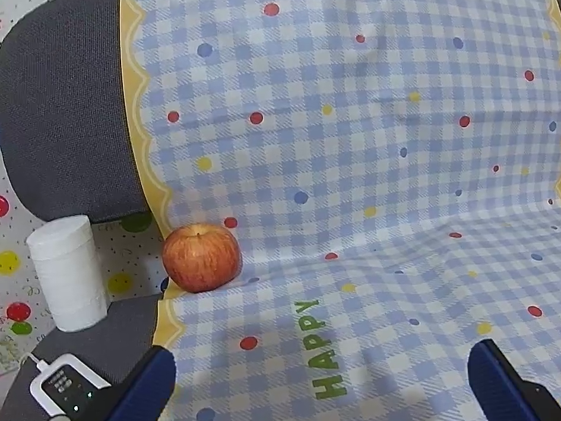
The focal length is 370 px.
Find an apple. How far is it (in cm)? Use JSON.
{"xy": [202, 258], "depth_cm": 34.8}
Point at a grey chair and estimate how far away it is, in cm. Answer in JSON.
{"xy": [67, 85], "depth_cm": 28.6}
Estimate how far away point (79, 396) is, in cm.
23.1
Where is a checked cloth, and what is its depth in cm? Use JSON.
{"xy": [352, 180], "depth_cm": 40.4}
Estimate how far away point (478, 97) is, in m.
0.392
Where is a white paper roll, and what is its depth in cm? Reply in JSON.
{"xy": [68, 272], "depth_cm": 29.6}
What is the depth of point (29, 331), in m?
0.466
